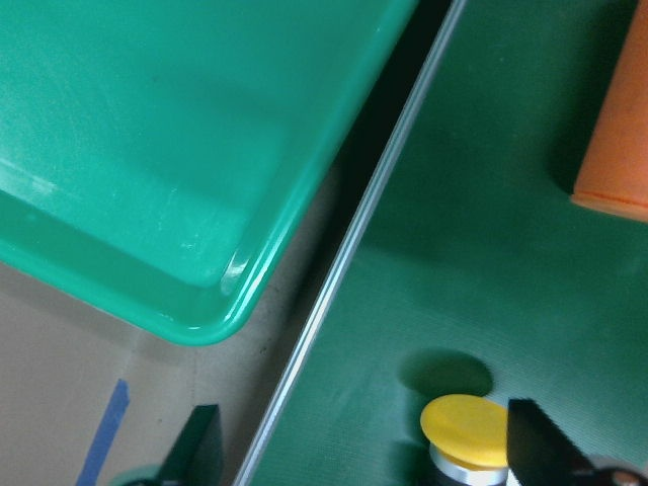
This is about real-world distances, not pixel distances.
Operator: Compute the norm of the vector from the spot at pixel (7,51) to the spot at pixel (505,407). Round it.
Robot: 28 cm or so.
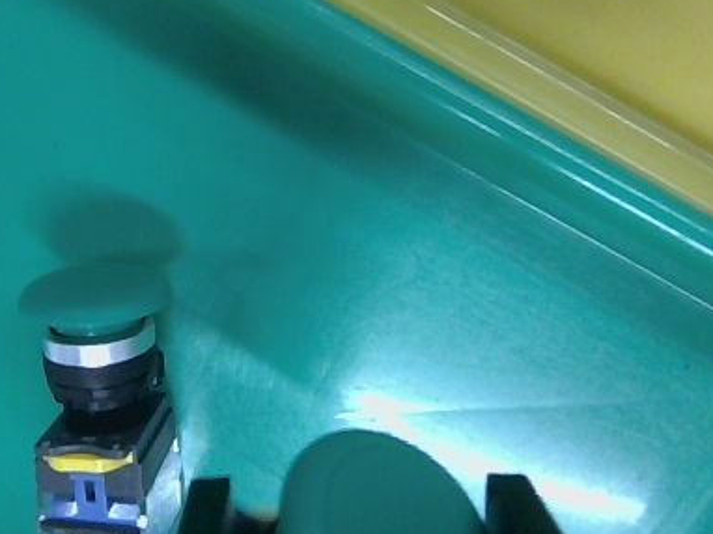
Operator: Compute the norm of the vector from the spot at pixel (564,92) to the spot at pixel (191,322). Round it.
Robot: 12 cm or so.
